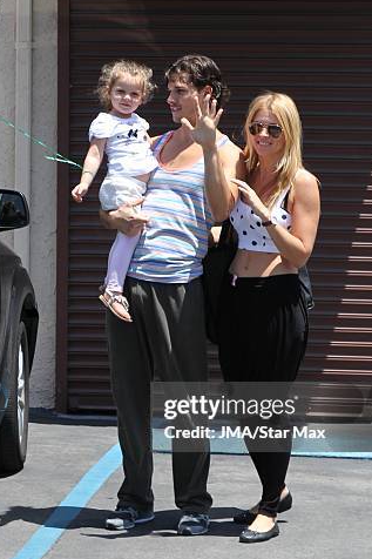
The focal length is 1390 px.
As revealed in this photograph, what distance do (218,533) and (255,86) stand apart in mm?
3917

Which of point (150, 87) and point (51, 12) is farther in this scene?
point (51, 12)

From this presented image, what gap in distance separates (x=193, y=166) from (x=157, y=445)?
2801mm

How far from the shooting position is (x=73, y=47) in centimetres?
913

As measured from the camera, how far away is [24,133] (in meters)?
9.23

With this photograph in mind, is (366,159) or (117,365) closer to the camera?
(117,365)

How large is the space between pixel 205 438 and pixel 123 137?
1320 mm

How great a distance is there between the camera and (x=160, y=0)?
29.7 ft

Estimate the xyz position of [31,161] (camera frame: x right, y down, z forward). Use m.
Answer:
(-1.03, -0.79, 9.28)

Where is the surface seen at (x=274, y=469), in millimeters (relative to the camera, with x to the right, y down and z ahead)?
(374, 805, 5868)

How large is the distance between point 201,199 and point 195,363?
0.69 m

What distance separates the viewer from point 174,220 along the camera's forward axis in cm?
575

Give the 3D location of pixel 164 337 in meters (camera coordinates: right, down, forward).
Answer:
(-0.09, 0.24, 5.81)

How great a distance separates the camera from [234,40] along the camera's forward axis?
29.6ft

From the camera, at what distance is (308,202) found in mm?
5701

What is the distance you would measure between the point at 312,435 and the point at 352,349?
92cm

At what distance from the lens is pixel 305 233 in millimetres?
5684

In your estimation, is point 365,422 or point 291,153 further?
point 365,422

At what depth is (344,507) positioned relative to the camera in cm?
662

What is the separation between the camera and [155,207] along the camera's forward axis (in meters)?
5.77

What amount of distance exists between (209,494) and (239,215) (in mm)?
1289
